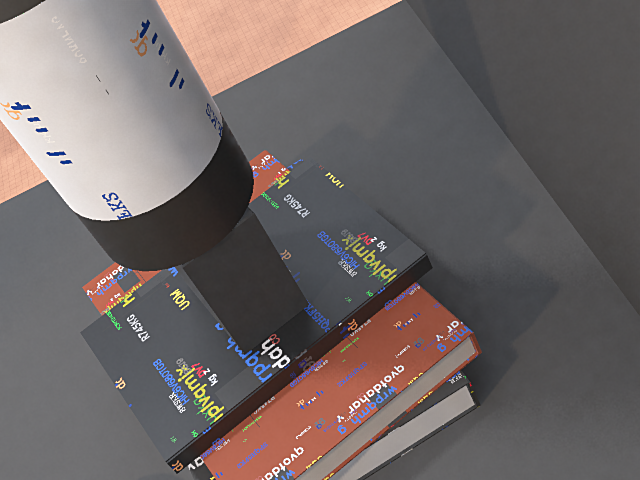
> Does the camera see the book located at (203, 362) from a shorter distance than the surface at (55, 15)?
nope
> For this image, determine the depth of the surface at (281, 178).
66.0 cm
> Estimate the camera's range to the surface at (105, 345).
60.0 cm
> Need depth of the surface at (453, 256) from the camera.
62.8 cm
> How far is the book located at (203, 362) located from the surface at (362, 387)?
9.3 cm
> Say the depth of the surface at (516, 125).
62.9 cm
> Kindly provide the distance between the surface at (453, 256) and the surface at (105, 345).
21.7 cm
